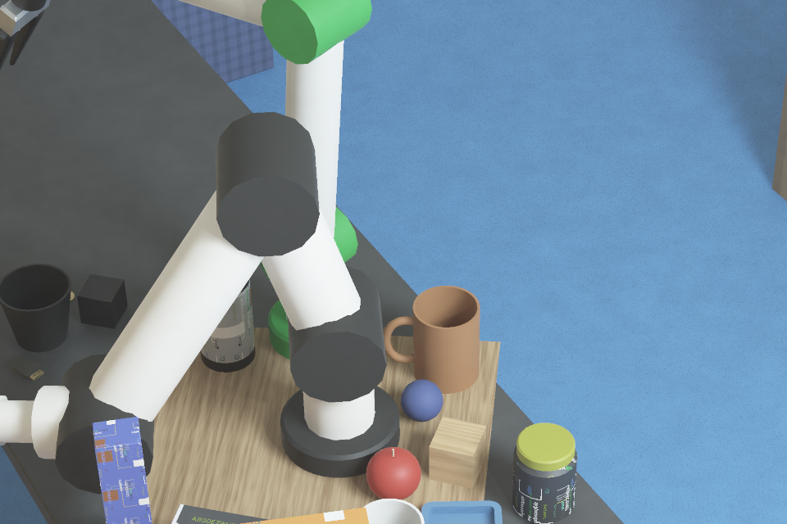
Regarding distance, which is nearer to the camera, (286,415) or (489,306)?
(286,415)

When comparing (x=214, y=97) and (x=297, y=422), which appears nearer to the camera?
(x=297, y=422)

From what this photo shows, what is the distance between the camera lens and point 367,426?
2.277 m

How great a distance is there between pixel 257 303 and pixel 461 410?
1.032ft

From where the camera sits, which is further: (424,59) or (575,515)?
(424,59)

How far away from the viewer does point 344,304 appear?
7.075 ft

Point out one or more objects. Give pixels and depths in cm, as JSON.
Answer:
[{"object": "cup", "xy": [37, 305], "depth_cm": 247.6}, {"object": "ball", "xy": [421, 400], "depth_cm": 230.5}]

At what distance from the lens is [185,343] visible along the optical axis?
6.933 ft

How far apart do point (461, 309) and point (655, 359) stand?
3.888 ft

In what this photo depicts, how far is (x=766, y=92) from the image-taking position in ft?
13.499

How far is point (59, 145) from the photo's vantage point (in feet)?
9.088

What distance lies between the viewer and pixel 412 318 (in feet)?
7.696

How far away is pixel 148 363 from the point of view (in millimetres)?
2118

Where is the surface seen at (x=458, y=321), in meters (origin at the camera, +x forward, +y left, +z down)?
(2.396, -0.077, 0.070)

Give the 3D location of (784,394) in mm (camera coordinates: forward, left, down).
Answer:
(3427, -659, 223)

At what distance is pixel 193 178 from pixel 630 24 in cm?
182.8

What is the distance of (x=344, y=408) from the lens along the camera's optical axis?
2238 mm

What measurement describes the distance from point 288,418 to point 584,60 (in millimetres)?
2078
